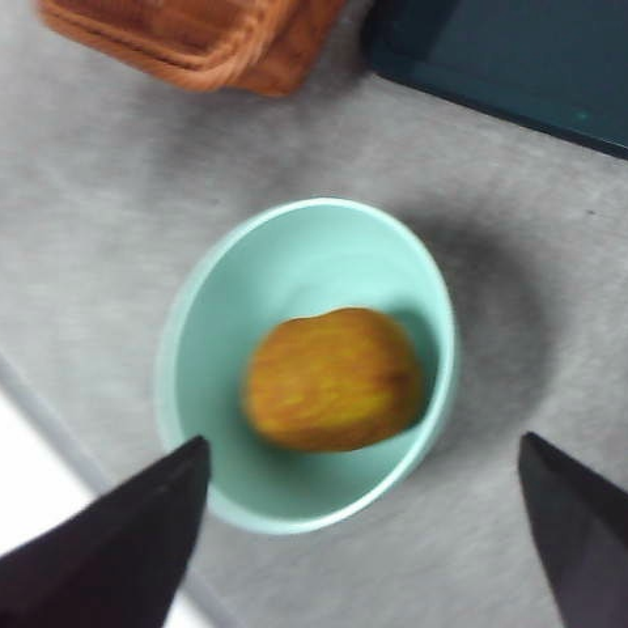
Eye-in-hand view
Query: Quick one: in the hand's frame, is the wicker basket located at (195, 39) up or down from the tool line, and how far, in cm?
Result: Up: 9.6 cm.
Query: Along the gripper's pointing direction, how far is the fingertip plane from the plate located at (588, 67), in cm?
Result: 16.4 cm.
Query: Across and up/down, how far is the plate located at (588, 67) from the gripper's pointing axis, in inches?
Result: Right: 3.7 in, then up: 3.1 in.
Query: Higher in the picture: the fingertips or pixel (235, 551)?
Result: The fingertips.
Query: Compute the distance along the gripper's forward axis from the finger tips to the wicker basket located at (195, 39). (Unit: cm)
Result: 28.3 cm.
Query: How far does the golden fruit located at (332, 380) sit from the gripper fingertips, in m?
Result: 0.094 m.
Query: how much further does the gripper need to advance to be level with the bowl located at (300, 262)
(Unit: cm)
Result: 14.8 cm.
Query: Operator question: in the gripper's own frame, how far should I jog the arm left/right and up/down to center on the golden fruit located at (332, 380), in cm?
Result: Left: 1.2 cm, then down: 3.0 cm.
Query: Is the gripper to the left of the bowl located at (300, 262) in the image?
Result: No.
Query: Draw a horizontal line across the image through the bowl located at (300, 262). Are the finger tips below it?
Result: Yes.
